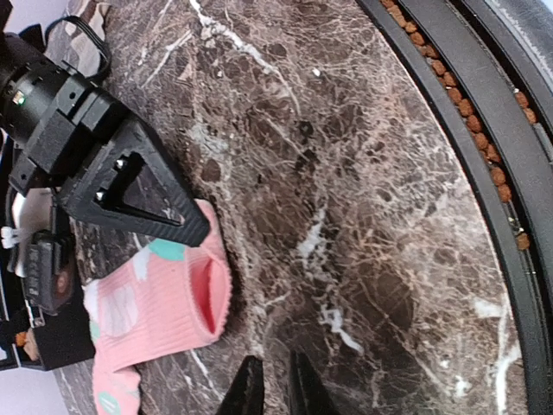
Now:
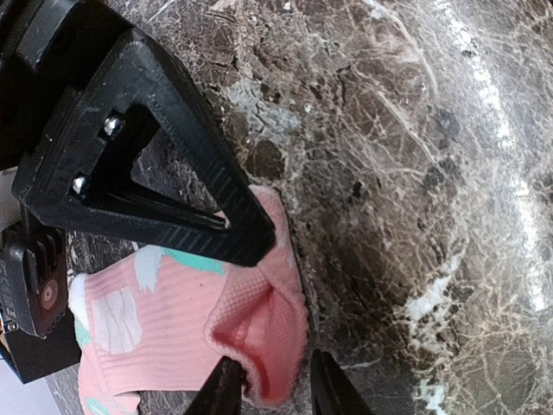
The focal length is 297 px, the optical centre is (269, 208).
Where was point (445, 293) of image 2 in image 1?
[320, 235]
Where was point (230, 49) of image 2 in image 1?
[190, 105]
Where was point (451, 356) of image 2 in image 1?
[336, 283]
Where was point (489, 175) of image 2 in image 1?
[334, 153]
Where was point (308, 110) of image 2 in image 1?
[231, 137]
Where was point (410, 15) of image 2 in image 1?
[285, 67]
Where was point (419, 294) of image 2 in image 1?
[304, 238]
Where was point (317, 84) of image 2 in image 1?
[236, 120]
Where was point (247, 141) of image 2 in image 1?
[201, 161]
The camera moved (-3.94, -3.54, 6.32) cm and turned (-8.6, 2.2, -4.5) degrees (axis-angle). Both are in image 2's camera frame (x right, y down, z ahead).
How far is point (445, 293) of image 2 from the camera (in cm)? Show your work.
Same point in image 1: (320, 235)
Lens distortion: too large to triangulate
Depth by eye ≈ 8.4 cm
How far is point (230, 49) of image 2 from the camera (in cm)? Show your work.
Same point in image 1: (190, 105)
Lens distortion: too large to triangulate
Depth by eye ≈ 11.9 cm
